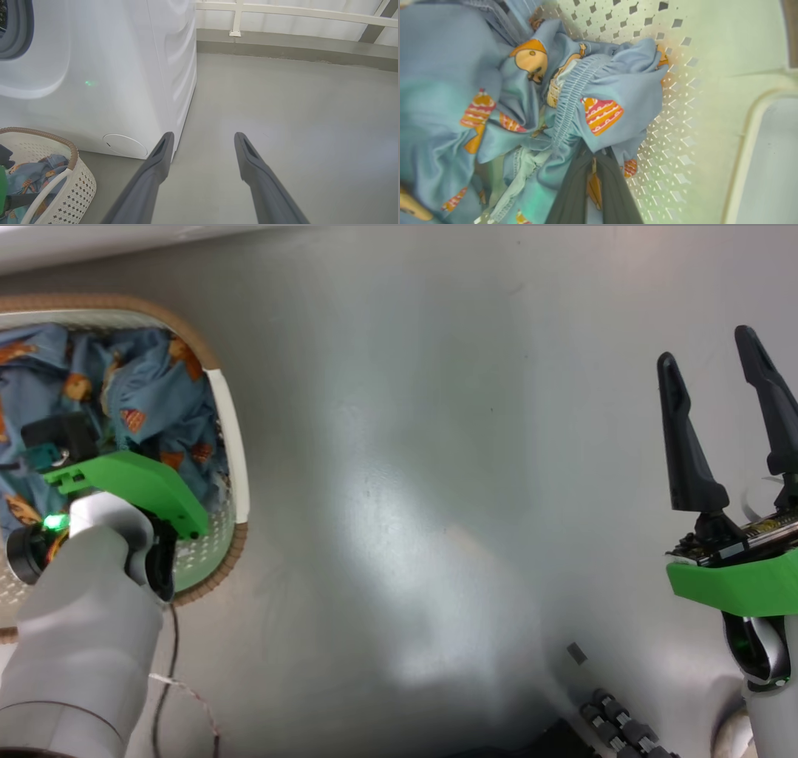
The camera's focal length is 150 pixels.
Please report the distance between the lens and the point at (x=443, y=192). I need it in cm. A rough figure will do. 9
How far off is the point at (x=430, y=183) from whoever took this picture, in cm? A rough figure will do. 8
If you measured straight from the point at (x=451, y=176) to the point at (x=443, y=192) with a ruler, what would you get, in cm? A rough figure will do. 1
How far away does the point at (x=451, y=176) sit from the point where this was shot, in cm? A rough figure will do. 9
